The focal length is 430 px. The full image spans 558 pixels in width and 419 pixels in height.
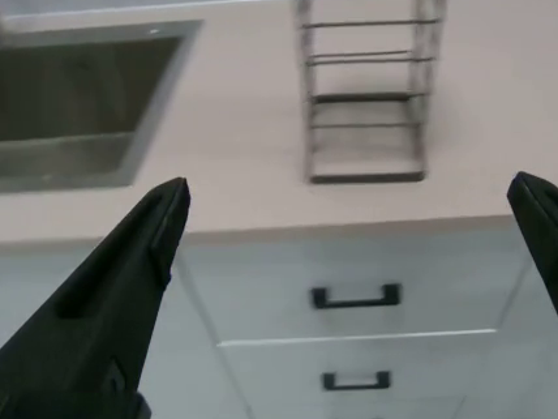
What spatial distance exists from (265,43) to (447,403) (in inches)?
26.27

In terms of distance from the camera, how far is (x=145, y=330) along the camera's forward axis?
0.099m

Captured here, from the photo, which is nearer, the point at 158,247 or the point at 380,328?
the point at 158,247

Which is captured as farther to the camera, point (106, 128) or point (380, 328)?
point (106, 128)

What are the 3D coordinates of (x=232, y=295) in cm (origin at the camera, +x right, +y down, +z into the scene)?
(-4.9, 9.2, 45.9)

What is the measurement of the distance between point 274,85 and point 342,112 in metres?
0.116

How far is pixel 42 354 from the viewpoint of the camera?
0.241 ft

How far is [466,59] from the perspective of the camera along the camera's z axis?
1.764ft

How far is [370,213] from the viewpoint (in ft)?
1.175

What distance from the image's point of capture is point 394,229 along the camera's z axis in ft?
1.153

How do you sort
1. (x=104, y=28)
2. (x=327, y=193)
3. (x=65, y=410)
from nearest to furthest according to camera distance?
(x=65, y=410)
(x=327, y=193)
(x=104, y=28)

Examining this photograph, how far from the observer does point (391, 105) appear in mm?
473

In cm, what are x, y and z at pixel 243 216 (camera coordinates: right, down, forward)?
(-3.1, 0.6, 37.6)

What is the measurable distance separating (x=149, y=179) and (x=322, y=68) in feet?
0.910

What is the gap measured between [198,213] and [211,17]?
0.495 meters

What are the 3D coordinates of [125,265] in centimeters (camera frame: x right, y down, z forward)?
(-3.3, 1.2, 9.4)

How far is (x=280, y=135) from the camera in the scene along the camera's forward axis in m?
0.461

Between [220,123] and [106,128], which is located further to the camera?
[106,128]

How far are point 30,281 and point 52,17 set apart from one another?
0.595 meters

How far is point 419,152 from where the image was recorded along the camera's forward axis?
409mm

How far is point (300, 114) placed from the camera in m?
0.489

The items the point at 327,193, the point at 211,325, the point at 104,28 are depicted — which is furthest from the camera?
the point at 104,28

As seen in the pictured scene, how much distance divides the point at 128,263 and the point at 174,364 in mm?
542
